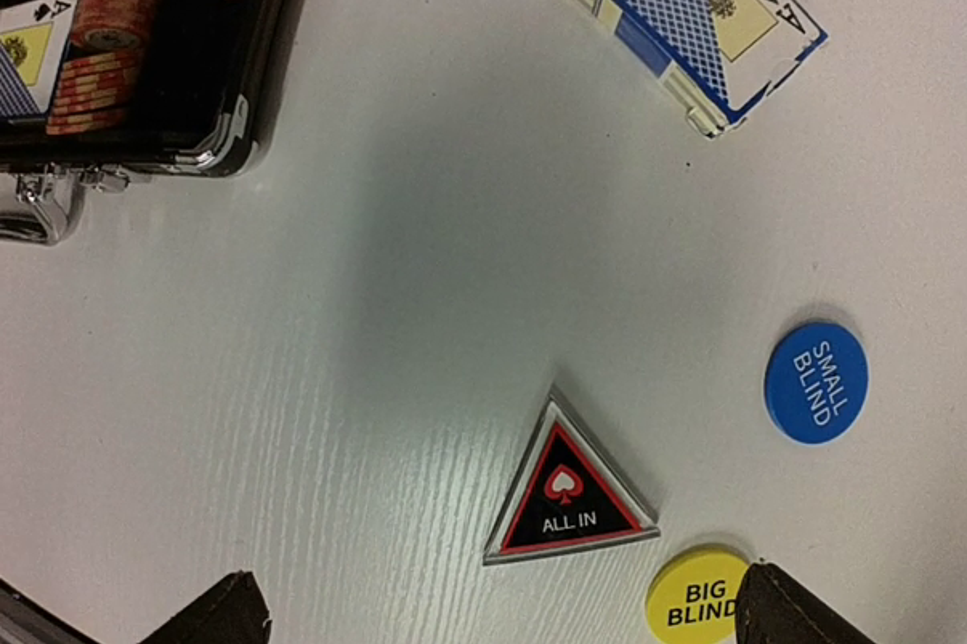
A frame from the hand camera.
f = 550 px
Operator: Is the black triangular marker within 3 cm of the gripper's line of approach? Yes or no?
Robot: No
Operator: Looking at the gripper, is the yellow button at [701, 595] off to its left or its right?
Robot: right
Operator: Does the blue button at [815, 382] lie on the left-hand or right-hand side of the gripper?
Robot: right
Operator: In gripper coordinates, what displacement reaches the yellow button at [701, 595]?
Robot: 8.6 cm to the right, 10.2 cm down, 7.2 cm forward
